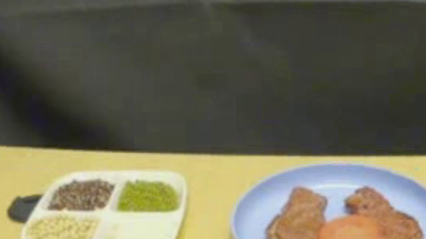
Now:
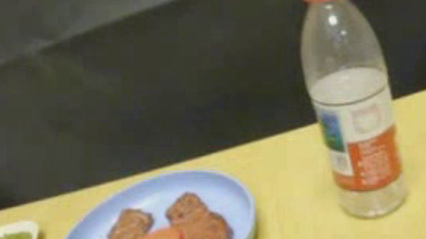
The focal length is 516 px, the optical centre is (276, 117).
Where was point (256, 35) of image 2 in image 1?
[424, 58]
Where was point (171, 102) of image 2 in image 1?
[325, 97]
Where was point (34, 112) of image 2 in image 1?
[182, 66]
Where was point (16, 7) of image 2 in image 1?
out of view
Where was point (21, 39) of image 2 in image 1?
out of view
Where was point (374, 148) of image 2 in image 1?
out of view
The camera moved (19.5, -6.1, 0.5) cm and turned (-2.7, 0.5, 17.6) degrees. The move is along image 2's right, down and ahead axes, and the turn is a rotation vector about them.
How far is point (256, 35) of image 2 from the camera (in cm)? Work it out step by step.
Match in image 1: (424, 58)
Lens distortion: too large to triangulate
Estimated depth: about 70.2 cm
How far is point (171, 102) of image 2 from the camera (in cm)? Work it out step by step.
Match in image 1: (325, 97)
Lens distortion: small
With the camera's turn undone = (325, 97) rotated by (2.7, -0.5, -17.6) degrees = (309, 60)
Parallax in x = 309 - 171 = 138 px
Pixels from centre = 309 - 276 = 33 px
Depth = (focal length * move right - pixels from centre * move ahead) / parallax = (516 * 19.5 - 33 * 0.5) / 138 = (10062 - 16.5) / 138 = 10045.5 / 138 = 72.8 cm
